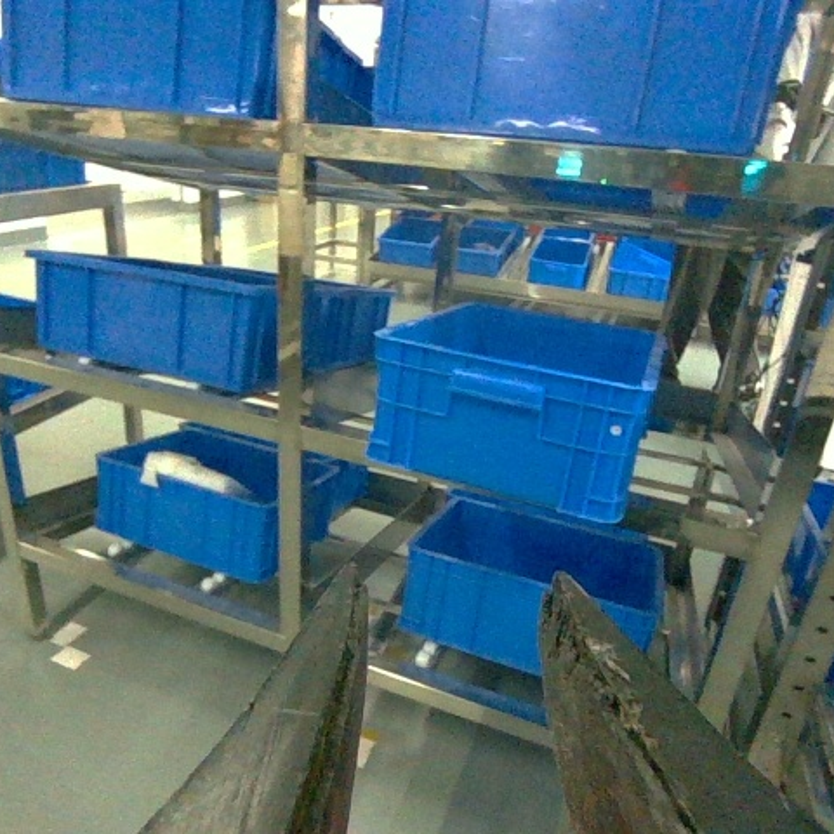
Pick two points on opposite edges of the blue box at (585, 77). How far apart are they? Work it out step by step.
Real size: about 44.0 cm
Edges: (377, 77), (775, 77)
Apparent size = 775 - 377 = 398 px
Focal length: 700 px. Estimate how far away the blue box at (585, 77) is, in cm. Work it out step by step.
Distance = focal length * real size / apparent size = 700 * 44.0 / 398 = 77.4 cm
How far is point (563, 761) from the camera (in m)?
0.089
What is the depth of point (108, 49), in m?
1.001
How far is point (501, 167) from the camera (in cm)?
74.5
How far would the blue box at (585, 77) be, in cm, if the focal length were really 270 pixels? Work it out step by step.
Distance = focal length * real size / apparent size = 270 * 44.0 / 398 = 29.8 cm
